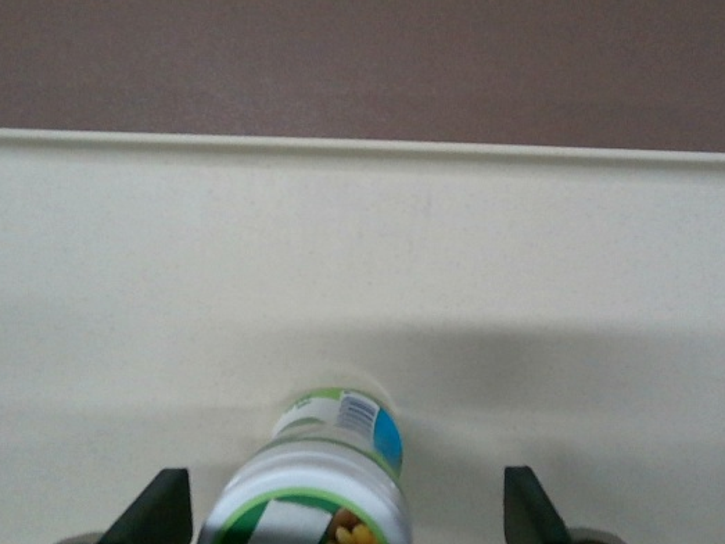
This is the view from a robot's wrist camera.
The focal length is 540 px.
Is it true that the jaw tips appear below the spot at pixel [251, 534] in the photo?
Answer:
No.
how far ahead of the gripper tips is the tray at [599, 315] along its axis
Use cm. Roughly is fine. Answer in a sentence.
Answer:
Depth-wise, along the approach, the tray at [599, 315] lies in front of the fingers by 6 cm.
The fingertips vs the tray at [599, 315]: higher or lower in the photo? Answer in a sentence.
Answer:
The fingertips are lower in the photo.
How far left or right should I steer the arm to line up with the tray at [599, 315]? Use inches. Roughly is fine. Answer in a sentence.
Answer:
The side offset from the fingertips to the tray at [599, 315] works out to 4 in right.
